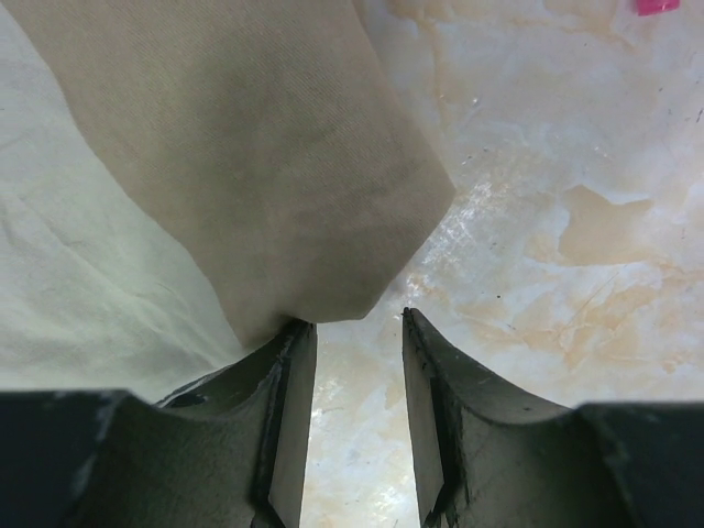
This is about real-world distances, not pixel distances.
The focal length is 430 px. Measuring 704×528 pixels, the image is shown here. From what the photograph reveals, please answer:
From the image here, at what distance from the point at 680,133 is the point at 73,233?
0.626 feet

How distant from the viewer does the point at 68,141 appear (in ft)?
0.386

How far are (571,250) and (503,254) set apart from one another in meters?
0.025

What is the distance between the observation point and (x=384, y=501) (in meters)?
0.218

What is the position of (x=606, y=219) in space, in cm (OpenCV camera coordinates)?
(8.6, -1.6, 14.8)

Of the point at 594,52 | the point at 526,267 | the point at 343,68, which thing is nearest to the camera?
the point at 343,68

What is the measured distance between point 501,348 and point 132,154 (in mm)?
146

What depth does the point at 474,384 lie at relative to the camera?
83mm

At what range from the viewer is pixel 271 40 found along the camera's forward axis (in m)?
0.096

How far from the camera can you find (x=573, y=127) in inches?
5.23

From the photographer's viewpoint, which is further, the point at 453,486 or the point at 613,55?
the point at 613,55

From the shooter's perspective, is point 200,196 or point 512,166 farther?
point 512,166

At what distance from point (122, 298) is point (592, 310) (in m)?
0.169

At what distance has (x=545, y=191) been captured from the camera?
0.468 feet

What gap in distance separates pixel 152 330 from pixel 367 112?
98mm

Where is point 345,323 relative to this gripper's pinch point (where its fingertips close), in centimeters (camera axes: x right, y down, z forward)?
(-0.5, 0.4, 1.6)

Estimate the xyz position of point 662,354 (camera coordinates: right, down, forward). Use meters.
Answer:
(0.128, 0.038, 0.178)

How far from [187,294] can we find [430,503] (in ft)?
0.299

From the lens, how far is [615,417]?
0.033m

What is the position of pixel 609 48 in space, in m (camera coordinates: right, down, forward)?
(0.073, -0.062, 0.123)

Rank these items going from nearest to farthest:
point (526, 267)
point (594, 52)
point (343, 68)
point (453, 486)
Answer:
point (453, 486), point (343, 68), point (594, 52), point (526, 267)

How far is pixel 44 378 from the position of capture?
0.472 feet

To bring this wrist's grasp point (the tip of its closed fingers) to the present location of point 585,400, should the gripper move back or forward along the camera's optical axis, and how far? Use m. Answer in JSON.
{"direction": "forward", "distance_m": 0.045}

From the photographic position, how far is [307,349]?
0.126 meters

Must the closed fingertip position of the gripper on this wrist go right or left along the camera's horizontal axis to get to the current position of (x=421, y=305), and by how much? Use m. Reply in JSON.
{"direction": "right", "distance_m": 0.023}

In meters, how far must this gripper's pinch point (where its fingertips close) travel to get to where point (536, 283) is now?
0.067

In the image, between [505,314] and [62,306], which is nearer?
[62,306]
